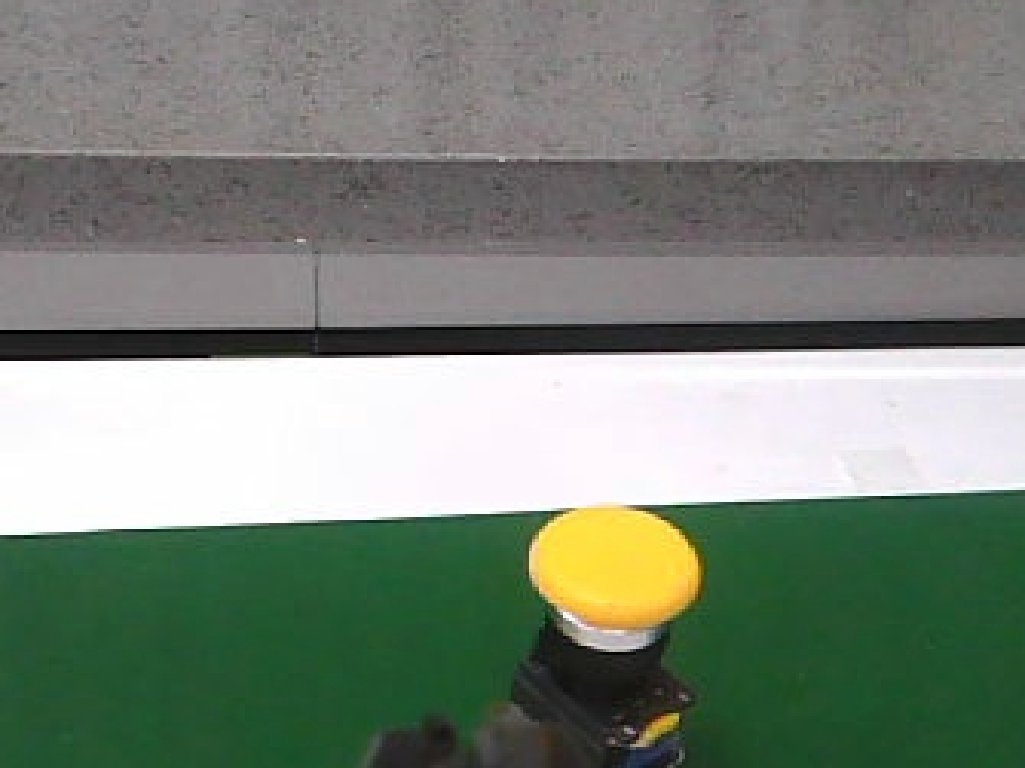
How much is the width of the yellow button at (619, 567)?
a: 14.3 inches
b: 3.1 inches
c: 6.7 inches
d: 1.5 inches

d

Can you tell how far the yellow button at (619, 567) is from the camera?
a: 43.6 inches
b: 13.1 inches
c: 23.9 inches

b

